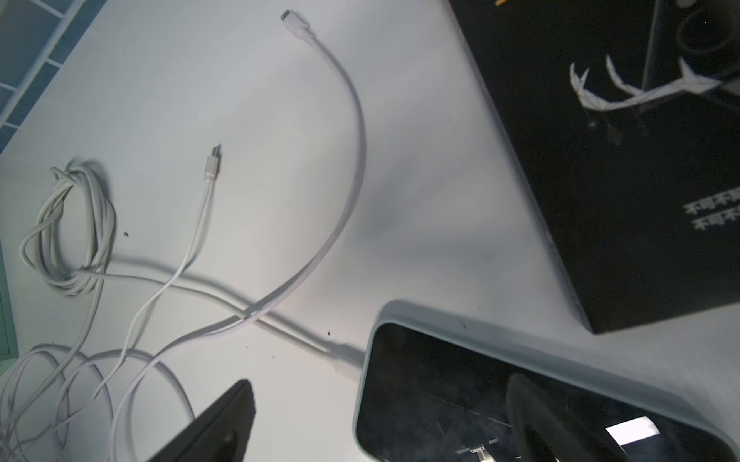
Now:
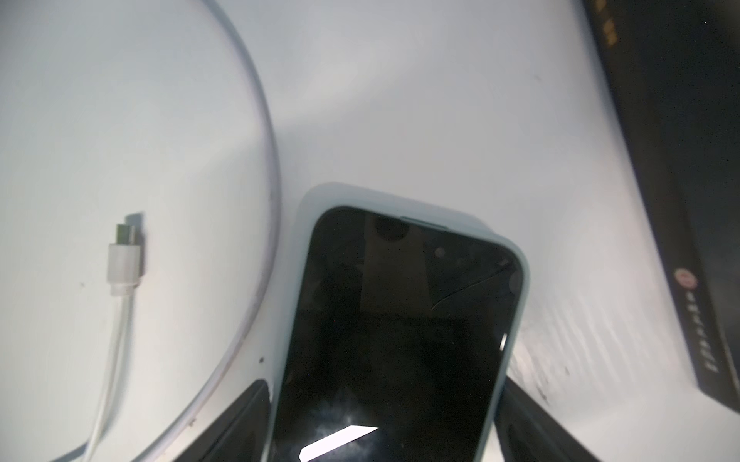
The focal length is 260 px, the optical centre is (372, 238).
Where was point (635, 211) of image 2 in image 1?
[518, 193]
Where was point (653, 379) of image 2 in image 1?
[543, 314]
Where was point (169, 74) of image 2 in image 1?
[261, 141]
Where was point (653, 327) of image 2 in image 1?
[539, 274]
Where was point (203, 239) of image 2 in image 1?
[271, 223]
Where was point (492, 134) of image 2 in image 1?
[421, 153]
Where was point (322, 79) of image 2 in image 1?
[330, 134]
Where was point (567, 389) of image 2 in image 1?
[478, 319]
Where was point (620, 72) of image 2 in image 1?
[495, 106]
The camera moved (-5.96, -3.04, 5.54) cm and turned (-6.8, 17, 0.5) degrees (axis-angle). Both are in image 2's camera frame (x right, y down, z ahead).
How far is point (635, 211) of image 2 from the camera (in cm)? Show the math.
Same point in image 1: (518, 193)
Lens distortion: small
Without the rotation = (518, 193) rotated by (6.8, -17, -0.5) degrees = (431, 166)
Parallax in x = 431 - 635 = -204 px
Pixels from centre = 431 - 372 = 59 px
Depth = (focal length * move right - pixels from centre * move ahead) / parallax = (260 * (-5.96) - 59 * 5.54) / (-204) = (-1549.6 - 326.86) / (-204) = -1876.46 / (-204) = 9.2 cm
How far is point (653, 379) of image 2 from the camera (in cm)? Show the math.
Same point in image 1: (543, 314)
Lens distortion: small, but non-square pixels can throw off triangulation
Estimated depth ~ 9.4 cm
